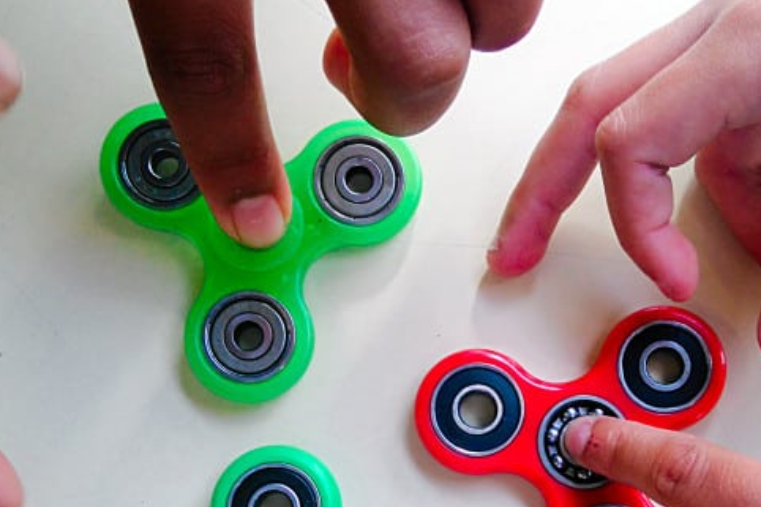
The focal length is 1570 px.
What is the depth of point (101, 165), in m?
0.38
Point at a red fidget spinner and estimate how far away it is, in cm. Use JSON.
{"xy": [536, 420], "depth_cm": 37.5}
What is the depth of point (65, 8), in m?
0.39
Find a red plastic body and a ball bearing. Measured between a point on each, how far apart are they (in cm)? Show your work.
Red plastic body: pixel (536, 468), depth ~ 37.3 cm
Ball bearing: pixel (155, 168), depth ~ 38.0 cm
Difference in the image plane ~ 11.7 cm
Depth difference = 38.0 - 37.3 = 0.7 cm
Distance = sqrt(difference in the image plane**2 + depth difference**2) = sqrt(11.7**2 + 0.7**2) = 11.7 cm
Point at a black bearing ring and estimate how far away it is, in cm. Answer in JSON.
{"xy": [284, 496], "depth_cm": 37.3}
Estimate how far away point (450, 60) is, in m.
0.29
